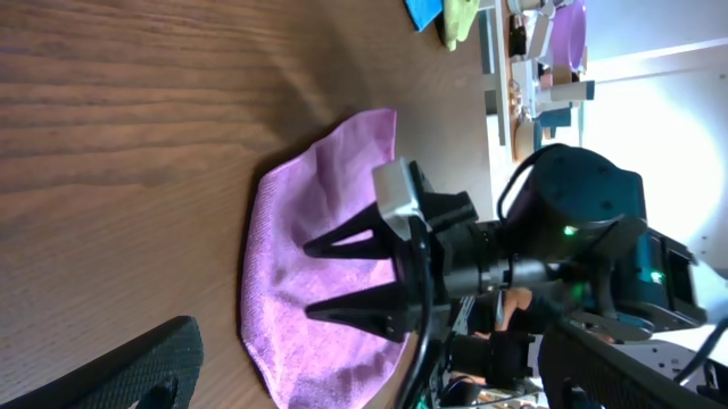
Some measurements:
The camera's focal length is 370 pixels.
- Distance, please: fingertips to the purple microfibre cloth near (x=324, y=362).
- approx. 30.1 cm
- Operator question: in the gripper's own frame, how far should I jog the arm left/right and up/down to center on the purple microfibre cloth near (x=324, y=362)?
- left 4.2 cm, down 23.1 cm
